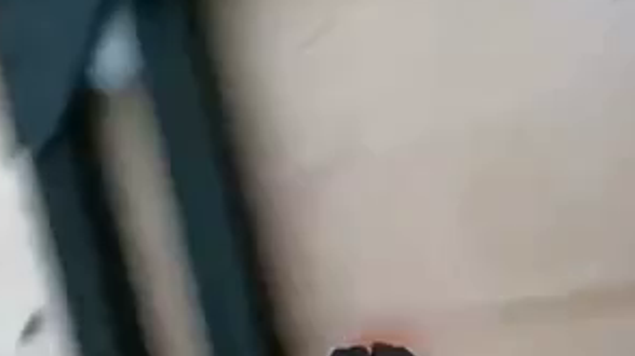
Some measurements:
The point at (119, 29) is how far from the camera? Reply in plain English.
Answer:
Maybe 194 mm.
I need the actual distance from the point at (24, 143) to the point at (584, 281), not the on-screen one. Reply in plain English.
Answer:
Approximately 169 mm.
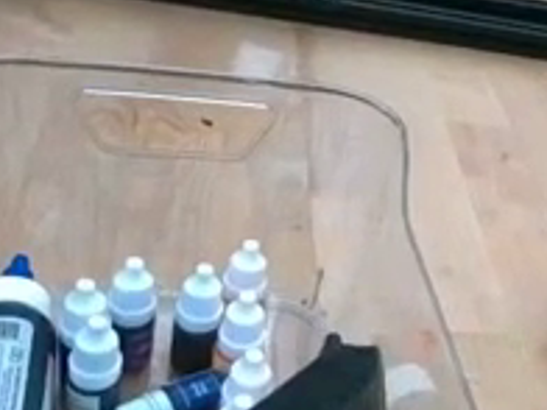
The point at (118, 4) is how far from the camera? Reply in plain English.
Answer:
Maybe 620 mm.
I need the actual distance from the point at (118, 4) to the point at (238, 18), not the on-screen one. Reply in plain English.
Answer:
Approximately 77 mm.
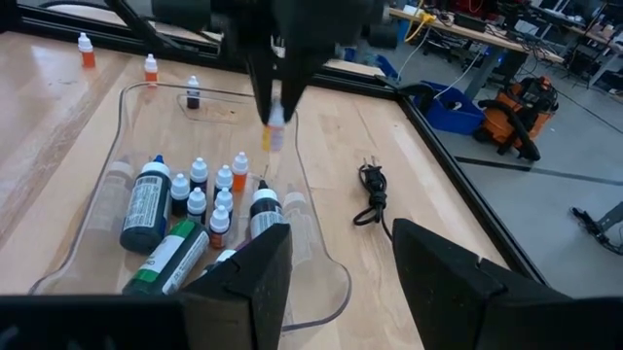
The point at (128, 242) is how far from the camera? Reply in plain English.
Answer:
Maybe 269 mm.
I need the actual distance from the point at (194, 257) to the point at (516, 192), not the on-screen one. Reply in plain English.
Answer:
Approximately 2486 mm.
